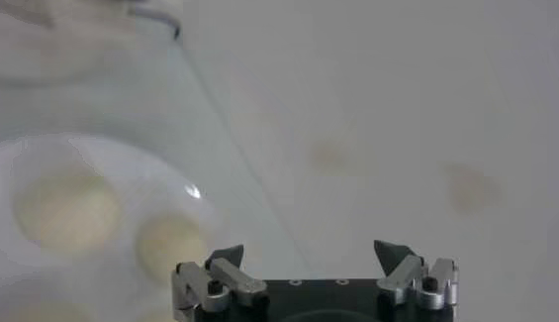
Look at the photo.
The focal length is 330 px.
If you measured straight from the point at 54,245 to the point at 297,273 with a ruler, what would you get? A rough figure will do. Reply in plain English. Going straight from the point at 54,245 to the point at 297,273 covers 15 inches.
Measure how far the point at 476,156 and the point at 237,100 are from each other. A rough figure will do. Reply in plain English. As the crow flies, the point at 476,156 to the point at 237,100 is 16 inches.
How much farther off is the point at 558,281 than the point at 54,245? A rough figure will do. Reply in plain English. From the camera, the point at 558,281 is more distant than the point at 54,245 by 5 inches.
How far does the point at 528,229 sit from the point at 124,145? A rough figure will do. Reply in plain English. The real-world distance between the point at 124,145 and the point at 528,229 is approximately 21 inches.
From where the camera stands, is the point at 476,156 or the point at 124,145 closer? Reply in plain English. Between the point at 476,156 and the point at 124,145, the one that comes first in depth is the point at 124,145.
